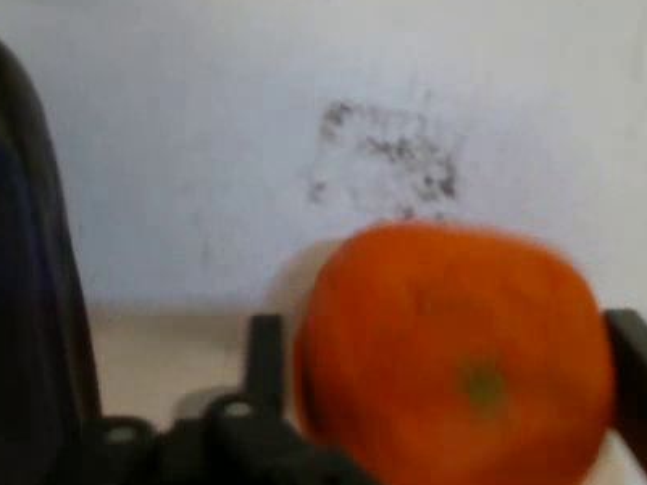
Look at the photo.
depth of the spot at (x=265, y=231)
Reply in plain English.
I'd say 218 millimeters.
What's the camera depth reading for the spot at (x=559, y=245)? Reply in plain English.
Roughly 227 millimeters from the viewpoint.
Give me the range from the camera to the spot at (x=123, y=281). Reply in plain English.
It's roughly 213 millimeters from the lens.
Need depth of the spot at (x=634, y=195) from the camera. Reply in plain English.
I'd estimate 230 millimeters.
